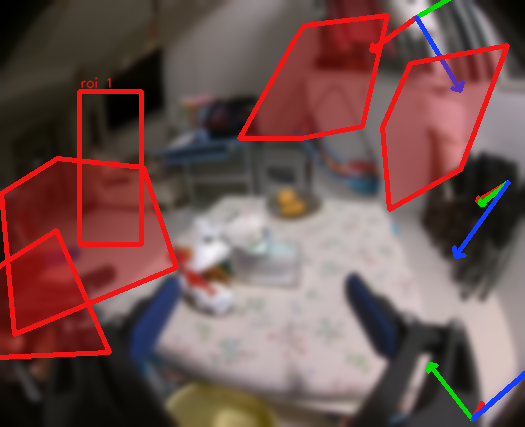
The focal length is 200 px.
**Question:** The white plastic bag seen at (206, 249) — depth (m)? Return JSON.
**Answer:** {"answer_m": 0.304}

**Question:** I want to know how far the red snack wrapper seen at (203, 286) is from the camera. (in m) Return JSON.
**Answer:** {"answer_m": 0.246}

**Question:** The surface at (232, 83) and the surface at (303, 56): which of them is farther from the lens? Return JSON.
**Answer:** {"answer": "surface at (232, 83)"}

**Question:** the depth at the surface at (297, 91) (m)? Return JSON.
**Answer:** {"answer_m": 1.256}

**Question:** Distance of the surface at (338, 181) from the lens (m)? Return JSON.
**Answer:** {"answer_m": 1.274}

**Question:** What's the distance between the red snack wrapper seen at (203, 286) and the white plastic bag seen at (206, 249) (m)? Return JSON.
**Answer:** {"answer_m": 0.071}

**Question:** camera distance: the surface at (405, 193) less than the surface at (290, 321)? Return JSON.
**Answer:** {"answer": false}

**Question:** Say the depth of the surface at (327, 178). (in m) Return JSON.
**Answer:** {"answer_m": 1.273}

